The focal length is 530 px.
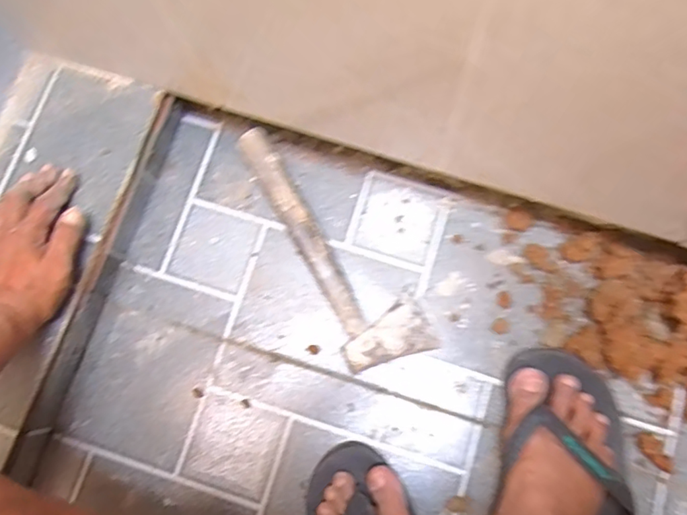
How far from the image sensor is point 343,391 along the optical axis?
60.0 centimetres

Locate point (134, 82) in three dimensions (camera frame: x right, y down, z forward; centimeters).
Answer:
(-24.3, -20.3, 61.7)

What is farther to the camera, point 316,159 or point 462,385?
point 316,159

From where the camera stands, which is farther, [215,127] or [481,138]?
[215,127]

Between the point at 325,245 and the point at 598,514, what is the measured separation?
15.53 inches

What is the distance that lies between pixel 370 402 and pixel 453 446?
10.1cm

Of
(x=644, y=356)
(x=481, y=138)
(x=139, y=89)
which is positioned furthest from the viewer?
(x=139, y=89)

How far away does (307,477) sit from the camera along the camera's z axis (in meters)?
0.58

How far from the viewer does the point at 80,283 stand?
0.56 m

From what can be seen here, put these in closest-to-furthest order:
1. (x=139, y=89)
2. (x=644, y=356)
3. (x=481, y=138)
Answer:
(x=481, y=138), (x=644, y=356), (x=139, y=89)

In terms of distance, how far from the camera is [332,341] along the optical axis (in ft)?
2.02

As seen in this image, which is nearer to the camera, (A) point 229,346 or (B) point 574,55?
(B) point 574,55

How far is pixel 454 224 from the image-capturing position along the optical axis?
2.083 ft

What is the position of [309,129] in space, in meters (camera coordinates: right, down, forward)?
(-0.041, -0.152, 0.634)

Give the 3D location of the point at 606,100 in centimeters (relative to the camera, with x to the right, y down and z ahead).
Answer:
(17.2, -10.3, 34.8)

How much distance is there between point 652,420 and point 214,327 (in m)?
0.50

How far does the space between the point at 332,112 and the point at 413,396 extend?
343 millimetres

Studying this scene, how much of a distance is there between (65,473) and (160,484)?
4.24 inches

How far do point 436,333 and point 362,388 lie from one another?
0.10 meters

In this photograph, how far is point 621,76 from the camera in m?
0.32

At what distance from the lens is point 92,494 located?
0.58 m

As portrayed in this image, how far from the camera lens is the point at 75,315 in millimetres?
566

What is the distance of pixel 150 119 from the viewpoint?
0.61 meters
